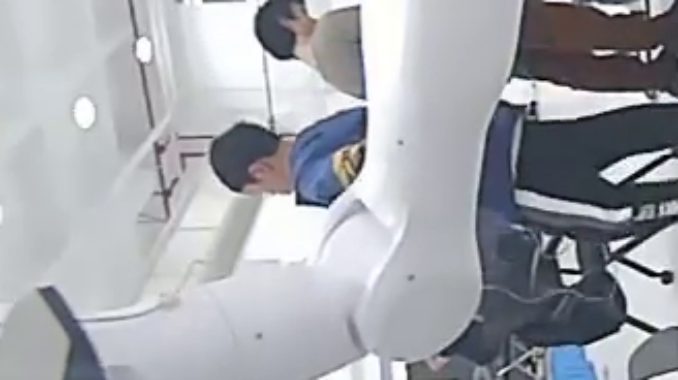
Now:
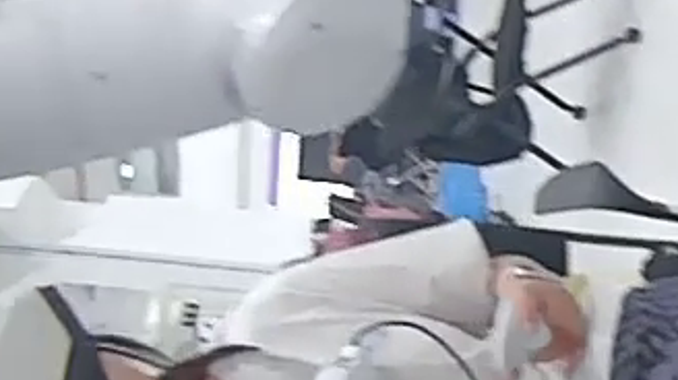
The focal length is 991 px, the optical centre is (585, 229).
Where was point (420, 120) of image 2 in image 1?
[518, 312]
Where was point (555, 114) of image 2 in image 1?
[643, 283]
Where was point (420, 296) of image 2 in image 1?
out of view
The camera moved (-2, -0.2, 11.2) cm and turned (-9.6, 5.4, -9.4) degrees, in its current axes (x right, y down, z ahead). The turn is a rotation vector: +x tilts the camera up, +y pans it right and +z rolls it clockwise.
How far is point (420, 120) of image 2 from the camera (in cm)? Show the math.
Match in image 1: (518, 312)
Lens distortion: small
Without the rotation = (518, 312) rotated by (9.6, -5.4, 9.4) degrees = (424, 126)
Disparity in y = 126 - 120 = 6 px, too small to triangulate
Estimated depth ~ 353.5 cm
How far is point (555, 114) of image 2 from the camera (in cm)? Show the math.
Match in image 1: (643, 283)
Lens distortion: small
Without the rotation = (643, 283) rotated by (9.6, -5.4, 9.4) degrees = (554, 118)
Disparity in y = 118 - 114 = 4 px, too small to triangulate
Estimated depth ~ 372.1 cm
